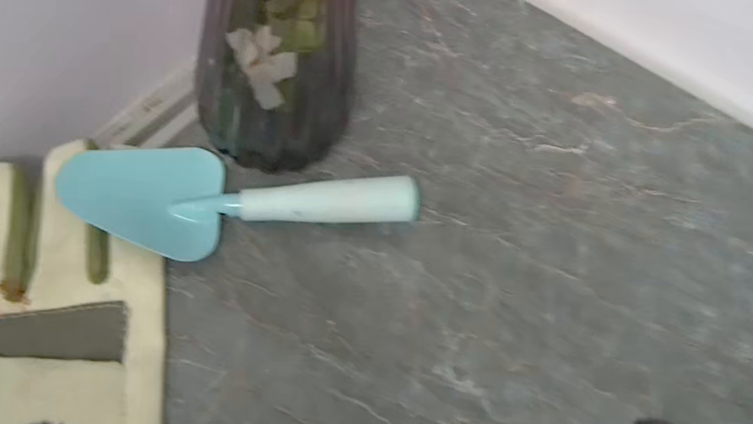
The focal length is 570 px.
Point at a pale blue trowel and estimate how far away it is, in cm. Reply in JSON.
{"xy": [164, 201], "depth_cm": 32.6}
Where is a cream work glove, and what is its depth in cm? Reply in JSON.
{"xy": [8, 339], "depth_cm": 27.6}
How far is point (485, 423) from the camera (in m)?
0.290
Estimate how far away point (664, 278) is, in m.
0.358
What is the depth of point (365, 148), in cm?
38.6
